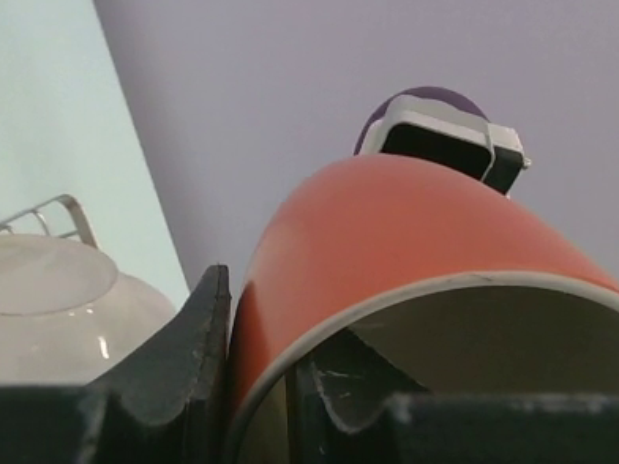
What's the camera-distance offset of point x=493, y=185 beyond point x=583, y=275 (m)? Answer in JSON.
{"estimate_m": 0.160}
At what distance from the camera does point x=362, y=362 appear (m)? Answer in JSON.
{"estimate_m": 0.088}
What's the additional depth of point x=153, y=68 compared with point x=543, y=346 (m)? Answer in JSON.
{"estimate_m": 0.732}
